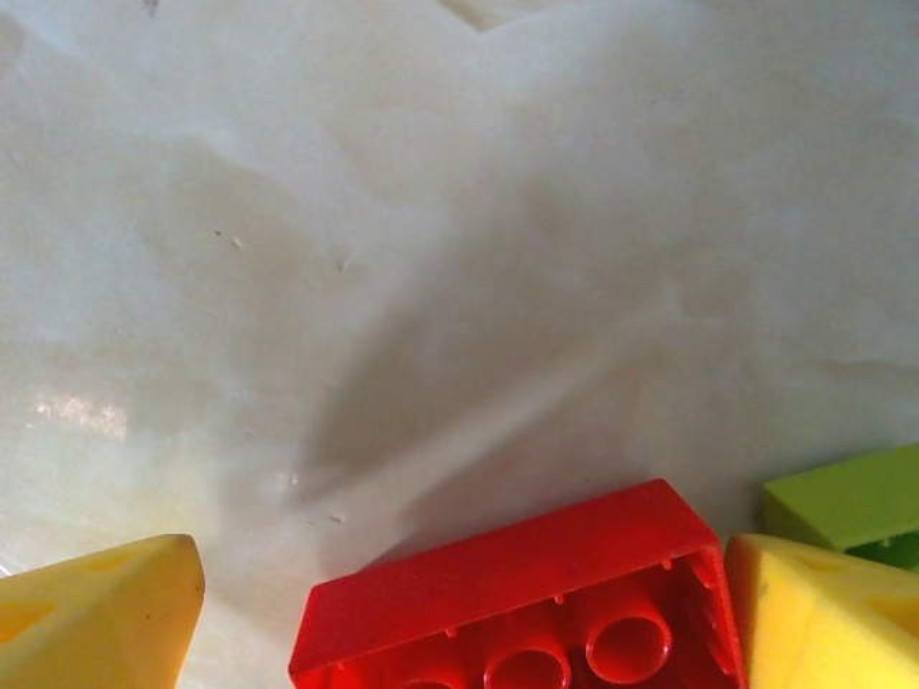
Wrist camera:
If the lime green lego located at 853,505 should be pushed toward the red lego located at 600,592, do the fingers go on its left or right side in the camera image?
right
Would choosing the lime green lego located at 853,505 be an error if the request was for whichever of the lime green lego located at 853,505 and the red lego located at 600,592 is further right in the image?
no
